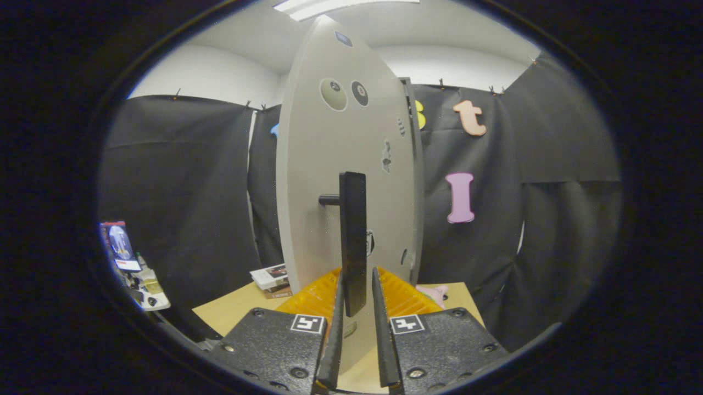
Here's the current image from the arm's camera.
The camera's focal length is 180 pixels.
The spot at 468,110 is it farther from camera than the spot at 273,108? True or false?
false
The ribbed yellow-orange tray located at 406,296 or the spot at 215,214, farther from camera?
the spot at 215,214
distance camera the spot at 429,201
around 32.2 in
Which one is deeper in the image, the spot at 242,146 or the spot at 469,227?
the spot at 242,146
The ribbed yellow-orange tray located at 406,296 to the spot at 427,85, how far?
around 43.6 in
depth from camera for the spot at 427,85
around 29.1 in
